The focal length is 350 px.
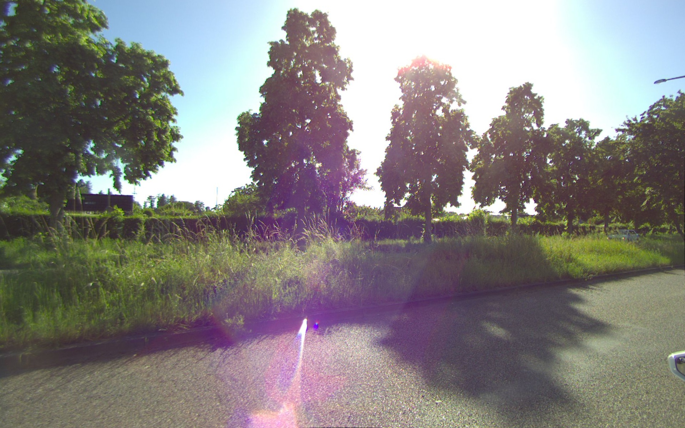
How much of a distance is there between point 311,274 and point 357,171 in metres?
25.3

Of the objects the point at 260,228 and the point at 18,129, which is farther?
the point at 260,228

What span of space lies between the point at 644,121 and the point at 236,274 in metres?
23.2

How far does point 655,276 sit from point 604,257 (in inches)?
49.0

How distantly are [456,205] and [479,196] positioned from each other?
572 centimetres

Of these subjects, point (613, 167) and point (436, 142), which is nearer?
point (613, 167)

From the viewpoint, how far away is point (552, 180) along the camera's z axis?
36119 mm

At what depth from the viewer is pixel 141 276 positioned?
502cm

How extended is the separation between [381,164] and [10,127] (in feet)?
77.2

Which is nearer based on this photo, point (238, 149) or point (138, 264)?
point (138, 264)

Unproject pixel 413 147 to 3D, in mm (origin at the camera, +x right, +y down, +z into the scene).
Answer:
(5670, -5488, 29161)

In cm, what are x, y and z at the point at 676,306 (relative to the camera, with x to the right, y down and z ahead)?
(604, 157, 640)

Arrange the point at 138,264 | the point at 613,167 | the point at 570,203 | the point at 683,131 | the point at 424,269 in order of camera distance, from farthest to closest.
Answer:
the point at 570,203 > the point at 613,167 > the point at 683,131 > the point at 424,269 > the point at 138,264

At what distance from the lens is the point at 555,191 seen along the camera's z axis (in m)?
41.0

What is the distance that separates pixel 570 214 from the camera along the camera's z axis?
42447mm

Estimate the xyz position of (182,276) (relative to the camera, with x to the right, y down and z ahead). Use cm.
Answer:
(-240, 86, 520)

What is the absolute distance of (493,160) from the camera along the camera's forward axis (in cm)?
3531

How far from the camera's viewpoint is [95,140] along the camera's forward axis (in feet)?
58.7

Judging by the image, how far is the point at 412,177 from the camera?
27.6 meters

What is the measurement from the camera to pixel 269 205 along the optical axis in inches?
885

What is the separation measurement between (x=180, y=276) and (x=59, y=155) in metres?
13.0

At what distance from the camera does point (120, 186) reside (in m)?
18.8

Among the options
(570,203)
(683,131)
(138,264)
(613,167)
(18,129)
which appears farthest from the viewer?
(570,203)
